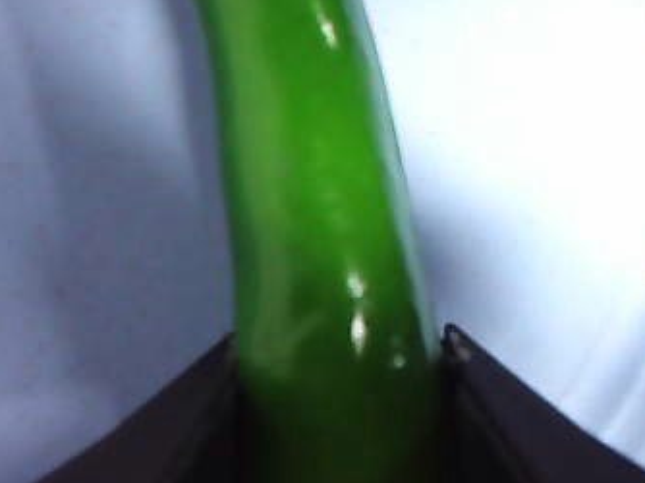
Q1. What's the distance to the spot at 279,89 from the camera position, in millimetres? Answer in a sentence.
A1. Looking through the camera, the spot at 279,89 is about 122 millimeters away.

Q2. In this image, is the spot at 549,265 over 300 millimeters away from the camera? True or false?
A2. False.

Q3. Give me the depth of the spot at 323,213. [millimetres] Answer in a sentence.
A3. The depth of the spot at 323,213 is 118 millimeters.

Q4. Where along the depth axis is the spot at 516,196, counting from the camera, in millimetres? Answer in a sentence.
A4. In camera coordinates, the spot at 516,196 has a depth of 190 millimeters.

Q5. What's the depth of the spot at 188,298 in this frame, in millimetres? Answer in a sentence.
A5. Measured from the camera, the spot at 188,298 is 178 millimeters away.

Q6. I'd like the distance from the camera to the spot at 570,257. [millimetres] Answer in a sentence.
A6. The distance between the lens and the spot at 570,257 is 192 millimeters.

Q7. Between the spot at 570,257 and the spot at 188,298, what's the distance, in millimetres? Answer in a sentence.
A7. The estimated distance from the spot at 188,298 to the spot at 570,257 is 83 millimeters.

